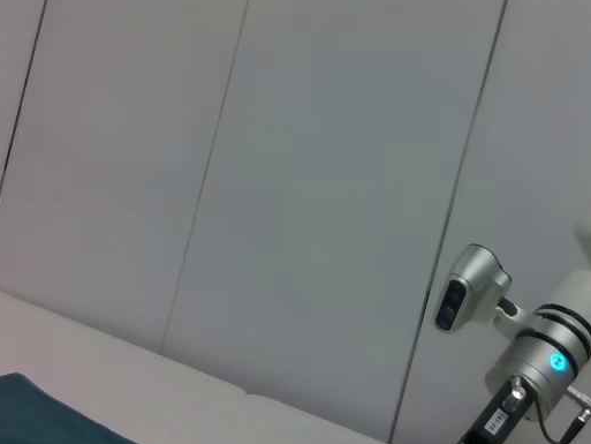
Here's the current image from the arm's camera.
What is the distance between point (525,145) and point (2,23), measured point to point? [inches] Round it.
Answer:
33 in.
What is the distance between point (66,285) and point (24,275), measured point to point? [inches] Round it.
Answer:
3 in.
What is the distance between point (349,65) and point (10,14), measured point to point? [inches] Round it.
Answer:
23 in.
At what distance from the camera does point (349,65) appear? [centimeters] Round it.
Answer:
101 cm.
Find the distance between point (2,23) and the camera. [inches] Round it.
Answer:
46 in.
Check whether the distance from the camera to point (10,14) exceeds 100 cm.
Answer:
Yes.
